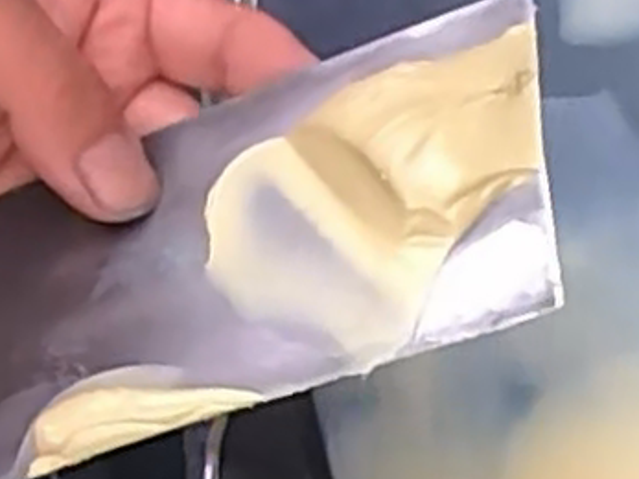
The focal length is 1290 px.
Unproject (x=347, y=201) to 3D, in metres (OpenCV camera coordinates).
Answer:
(0.005, -0.007, 0.247)

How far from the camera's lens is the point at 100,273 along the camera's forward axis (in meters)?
0.264

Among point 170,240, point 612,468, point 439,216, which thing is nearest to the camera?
point 439,216

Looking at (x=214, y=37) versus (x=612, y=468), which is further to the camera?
(x=612, y=468)

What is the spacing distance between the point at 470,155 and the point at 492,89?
15mm

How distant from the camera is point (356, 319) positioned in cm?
23.5

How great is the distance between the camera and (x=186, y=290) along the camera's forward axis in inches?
10.00

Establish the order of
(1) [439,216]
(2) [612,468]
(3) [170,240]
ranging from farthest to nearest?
(2) [612,468] > (3) [170,240] > (1) [439,216]

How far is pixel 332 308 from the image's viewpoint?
238mm

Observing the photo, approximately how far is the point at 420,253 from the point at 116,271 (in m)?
0.066

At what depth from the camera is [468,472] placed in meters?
0.333

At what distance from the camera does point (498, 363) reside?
0.329 meters

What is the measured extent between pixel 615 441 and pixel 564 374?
20 millimetres

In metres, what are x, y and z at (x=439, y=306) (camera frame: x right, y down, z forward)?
(0.021, 0.012, 0.229)

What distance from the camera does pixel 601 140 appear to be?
326mm

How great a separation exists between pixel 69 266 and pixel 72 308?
1.1 centimetres

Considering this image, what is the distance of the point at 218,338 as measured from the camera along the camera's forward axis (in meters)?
0.243

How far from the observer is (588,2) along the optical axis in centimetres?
33.9

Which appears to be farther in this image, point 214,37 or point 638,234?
point 638,234

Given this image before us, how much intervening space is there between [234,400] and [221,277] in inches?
1.12

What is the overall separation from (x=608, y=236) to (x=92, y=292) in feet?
0.425

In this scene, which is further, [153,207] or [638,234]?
[638,234]

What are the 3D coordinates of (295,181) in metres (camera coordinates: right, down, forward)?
(-0.005, -0.011, 0.255)
